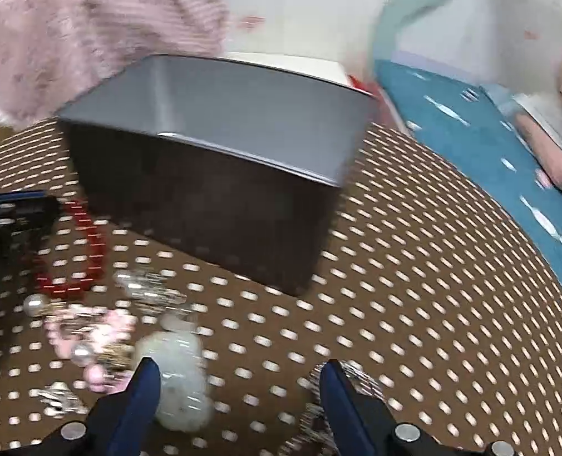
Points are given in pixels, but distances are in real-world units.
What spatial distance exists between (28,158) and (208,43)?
0.953m

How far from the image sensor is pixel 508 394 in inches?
5.30

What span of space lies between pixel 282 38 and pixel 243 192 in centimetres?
139.5

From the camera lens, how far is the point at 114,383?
11.9 cm

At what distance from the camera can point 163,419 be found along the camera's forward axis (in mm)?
110

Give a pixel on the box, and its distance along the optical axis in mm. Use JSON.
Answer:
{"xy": [216, 139], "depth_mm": 123}

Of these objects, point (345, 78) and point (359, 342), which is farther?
point (345, 78)

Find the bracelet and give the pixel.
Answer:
(84, 256)

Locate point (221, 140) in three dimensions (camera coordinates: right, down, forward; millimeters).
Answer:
(-21, -33, 123)

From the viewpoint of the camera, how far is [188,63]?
18.8 centimetres

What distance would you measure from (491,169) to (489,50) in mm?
803

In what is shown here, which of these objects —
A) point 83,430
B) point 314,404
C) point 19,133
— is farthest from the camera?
point 19,133

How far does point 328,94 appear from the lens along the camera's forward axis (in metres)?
0.169

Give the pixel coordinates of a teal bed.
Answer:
[545, 207]

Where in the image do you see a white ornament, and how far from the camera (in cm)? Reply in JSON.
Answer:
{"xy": [180, 378], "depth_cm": 12.0}

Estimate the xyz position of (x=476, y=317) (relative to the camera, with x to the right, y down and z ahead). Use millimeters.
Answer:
(111, 45, 165)

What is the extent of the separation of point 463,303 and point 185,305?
0.149 metres

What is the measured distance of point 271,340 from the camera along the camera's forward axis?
0.473ft

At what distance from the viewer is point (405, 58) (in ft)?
4.200

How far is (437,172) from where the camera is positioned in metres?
0.255

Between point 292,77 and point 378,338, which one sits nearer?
point 378,338
